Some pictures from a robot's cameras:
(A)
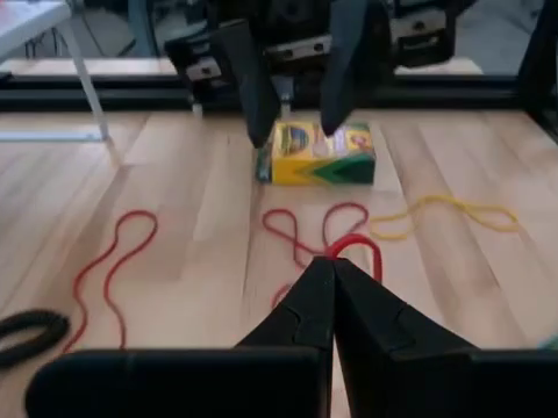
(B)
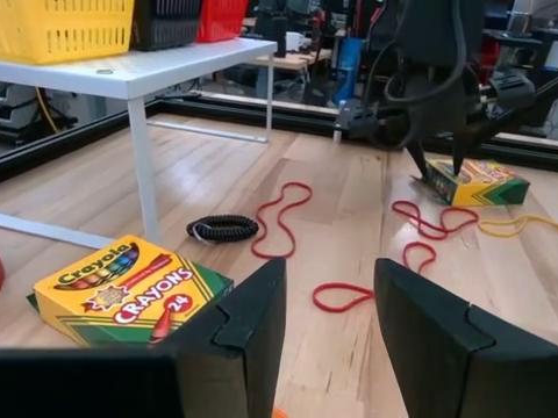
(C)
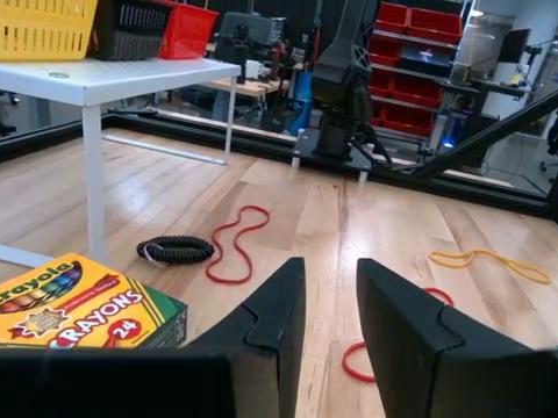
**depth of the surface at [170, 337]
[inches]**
8.5in.

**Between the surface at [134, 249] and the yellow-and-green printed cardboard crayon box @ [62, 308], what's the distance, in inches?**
4.4in.

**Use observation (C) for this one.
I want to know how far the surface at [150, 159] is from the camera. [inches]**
20.7in.

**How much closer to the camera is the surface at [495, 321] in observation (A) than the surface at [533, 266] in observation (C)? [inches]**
6.5in.

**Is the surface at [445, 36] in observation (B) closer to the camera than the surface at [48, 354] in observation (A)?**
No.

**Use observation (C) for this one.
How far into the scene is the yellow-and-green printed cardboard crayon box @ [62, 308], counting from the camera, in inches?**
8.2in.

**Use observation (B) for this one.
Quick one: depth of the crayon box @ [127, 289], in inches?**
9.0in.

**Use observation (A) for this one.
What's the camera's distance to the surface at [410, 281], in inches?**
10.5in.

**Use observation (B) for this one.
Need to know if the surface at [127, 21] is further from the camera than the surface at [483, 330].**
Yes.

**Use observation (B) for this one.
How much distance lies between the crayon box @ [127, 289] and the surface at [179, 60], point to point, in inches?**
7.2in.

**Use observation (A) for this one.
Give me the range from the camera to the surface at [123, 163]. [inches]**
15.5in.

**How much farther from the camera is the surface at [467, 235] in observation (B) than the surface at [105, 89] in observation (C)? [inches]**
4.8in.

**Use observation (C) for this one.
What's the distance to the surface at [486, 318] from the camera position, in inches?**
11.9in.

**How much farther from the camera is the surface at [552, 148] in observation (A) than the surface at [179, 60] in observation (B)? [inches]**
3.6in.

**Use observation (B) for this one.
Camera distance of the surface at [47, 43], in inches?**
9.7in.

